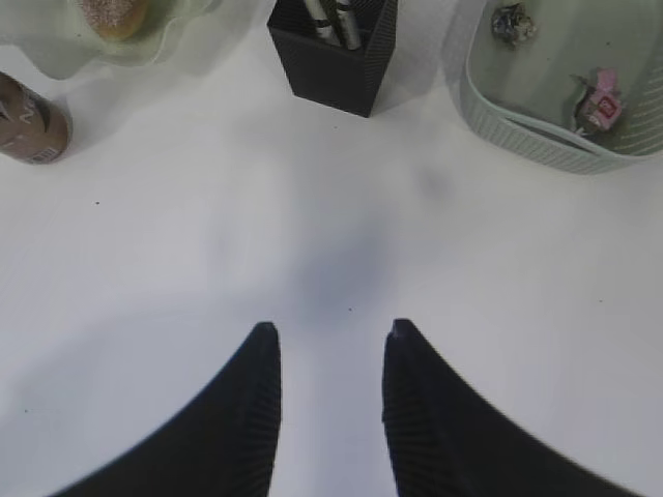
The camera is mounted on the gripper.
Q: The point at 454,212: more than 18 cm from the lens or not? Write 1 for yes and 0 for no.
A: 1
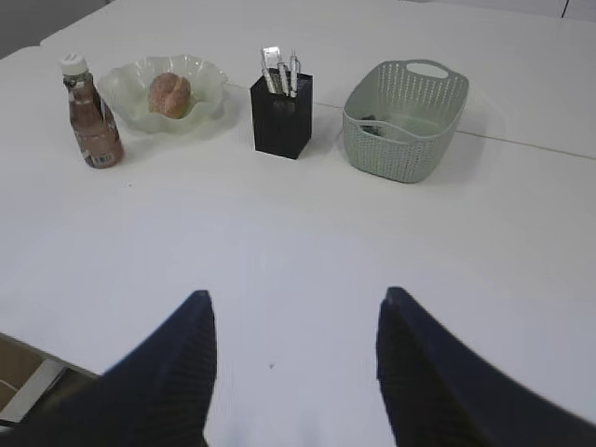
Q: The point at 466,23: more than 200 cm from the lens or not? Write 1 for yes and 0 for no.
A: 0
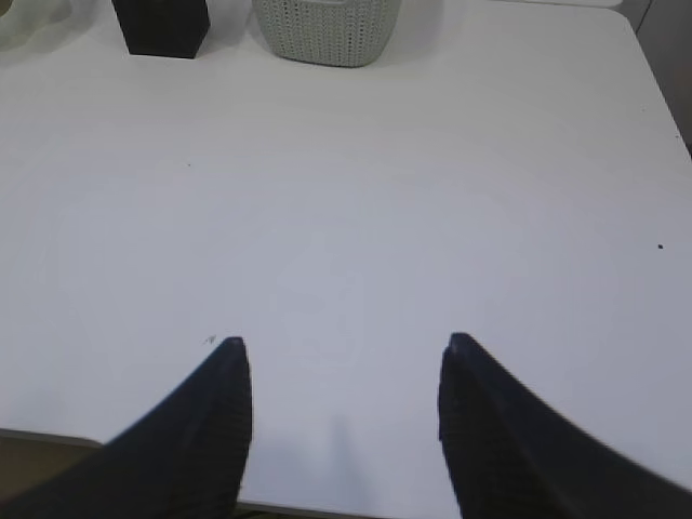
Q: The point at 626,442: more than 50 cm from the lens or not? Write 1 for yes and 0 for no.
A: 0
